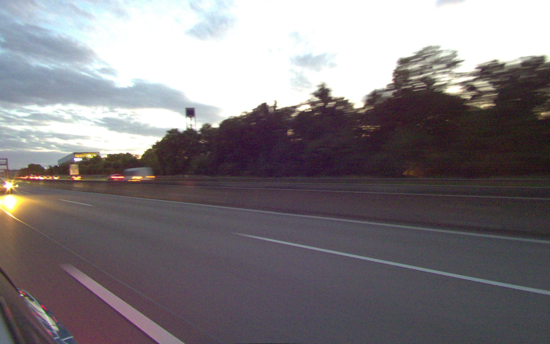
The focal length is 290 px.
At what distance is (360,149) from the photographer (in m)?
38.8

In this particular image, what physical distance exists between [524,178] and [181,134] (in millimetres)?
58982

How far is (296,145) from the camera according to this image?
151ft

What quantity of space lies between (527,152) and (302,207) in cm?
2646

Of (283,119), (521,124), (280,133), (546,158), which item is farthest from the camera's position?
(283,119)

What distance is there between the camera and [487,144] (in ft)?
89.3

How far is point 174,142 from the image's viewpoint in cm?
6768

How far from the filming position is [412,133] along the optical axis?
34.5 metres

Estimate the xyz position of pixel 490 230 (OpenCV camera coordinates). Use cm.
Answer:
(541, 143, 704)

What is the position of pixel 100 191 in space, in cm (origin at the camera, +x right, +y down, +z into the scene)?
(-1539, 175, 2582)

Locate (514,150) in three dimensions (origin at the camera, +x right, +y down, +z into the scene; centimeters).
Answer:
(2246, -186, 2634)

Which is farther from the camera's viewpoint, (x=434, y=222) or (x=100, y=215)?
(x=100, y=215)

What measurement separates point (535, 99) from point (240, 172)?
40.0 metres

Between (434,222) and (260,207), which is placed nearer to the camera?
(434,222)

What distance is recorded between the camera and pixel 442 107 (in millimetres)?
33833

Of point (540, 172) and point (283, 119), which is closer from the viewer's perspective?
point (540, 172)

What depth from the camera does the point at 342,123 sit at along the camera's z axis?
44.2m

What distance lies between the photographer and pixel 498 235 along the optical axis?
6705 mm

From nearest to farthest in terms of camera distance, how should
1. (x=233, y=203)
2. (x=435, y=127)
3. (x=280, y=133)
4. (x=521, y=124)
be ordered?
(x=233, y=203) → (x=521, y=124) → (x=435, y=127) → (x=280, y=133)

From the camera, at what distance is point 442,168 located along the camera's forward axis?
98.7ft

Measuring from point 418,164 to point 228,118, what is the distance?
4130cm

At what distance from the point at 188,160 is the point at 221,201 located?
54.9 meters

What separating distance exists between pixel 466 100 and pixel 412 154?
848cm
